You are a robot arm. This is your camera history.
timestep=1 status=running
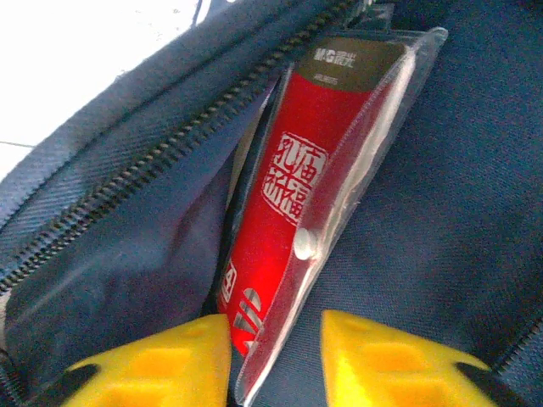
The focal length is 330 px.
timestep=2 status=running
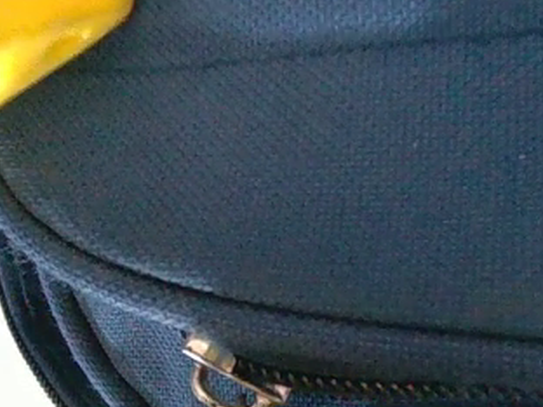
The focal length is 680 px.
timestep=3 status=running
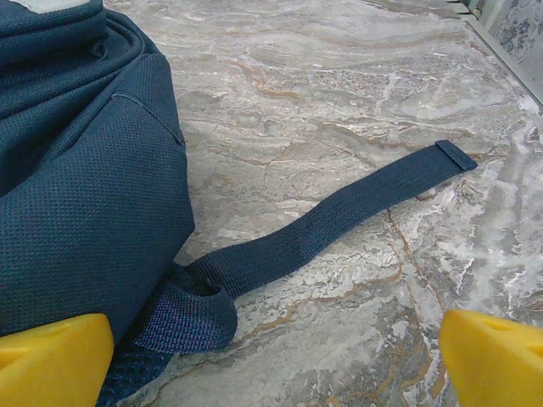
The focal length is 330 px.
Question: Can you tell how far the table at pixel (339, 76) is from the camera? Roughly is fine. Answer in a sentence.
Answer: The photo places the table at pixel (339, 76) at a depth of 257 mm.

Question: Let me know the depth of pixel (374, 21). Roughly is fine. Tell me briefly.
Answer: The camera sees pixel (374, 21) at a depth of 314 mm.

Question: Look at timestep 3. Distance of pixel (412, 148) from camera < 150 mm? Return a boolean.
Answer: False

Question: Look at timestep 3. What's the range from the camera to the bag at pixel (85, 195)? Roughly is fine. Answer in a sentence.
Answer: Looking through the camera, the bag at pixel (85, 195) is about 92 mm away.

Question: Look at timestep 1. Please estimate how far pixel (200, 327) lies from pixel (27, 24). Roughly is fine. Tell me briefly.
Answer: Between pixel (200, 327) and pixel (27, 24), the distance is 590 mm.

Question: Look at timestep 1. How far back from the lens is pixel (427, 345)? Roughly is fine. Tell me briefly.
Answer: Judging by eye, pixel (427, 345) is 70 mm from the camera.

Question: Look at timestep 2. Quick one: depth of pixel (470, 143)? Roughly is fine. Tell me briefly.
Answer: Pixel (470, 143) has a depth from the camera of 79 mm.

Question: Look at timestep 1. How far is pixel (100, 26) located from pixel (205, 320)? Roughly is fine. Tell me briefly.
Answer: Going straight from pixel (100, 26) to pixel (205, 320) covers 564 mm.

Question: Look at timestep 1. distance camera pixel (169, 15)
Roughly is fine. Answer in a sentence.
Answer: Relative to the camera, pixel (169, 15) sits at a depth of 498 mm.

